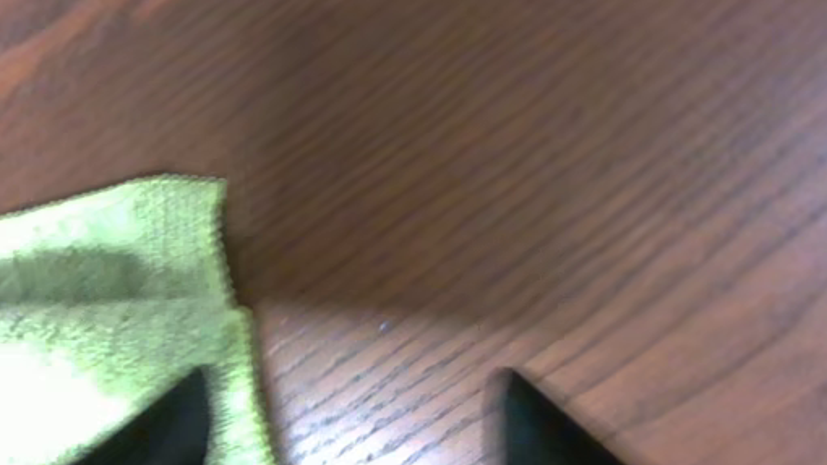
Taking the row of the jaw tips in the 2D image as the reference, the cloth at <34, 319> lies above it.
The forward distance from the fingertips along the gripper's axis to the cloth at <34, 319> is 4.5 centimeters.
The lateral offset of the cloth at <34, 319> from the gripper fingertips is 8.7 centimeters left.
